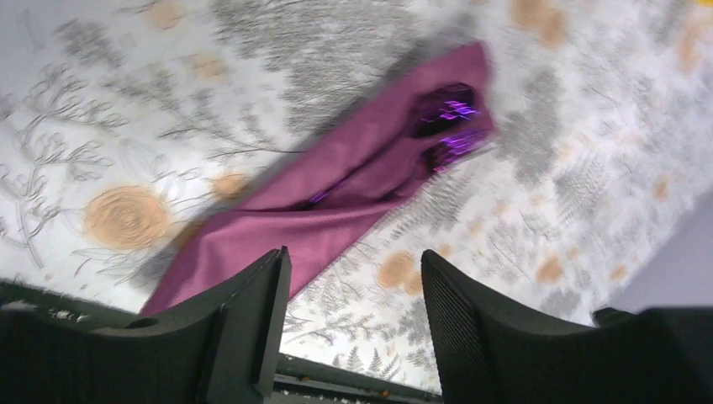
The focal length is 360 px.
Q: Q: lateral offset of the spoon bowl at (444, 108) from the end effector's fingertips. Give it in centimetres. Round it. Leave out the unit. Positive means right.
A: 6
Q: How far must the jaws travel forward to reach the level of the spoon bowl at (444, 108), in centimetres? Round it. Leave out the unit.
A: 12
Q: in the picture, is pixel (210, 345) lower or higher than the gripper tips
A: lower
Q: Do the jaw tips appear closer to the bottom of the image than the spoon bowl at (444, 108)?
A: yes
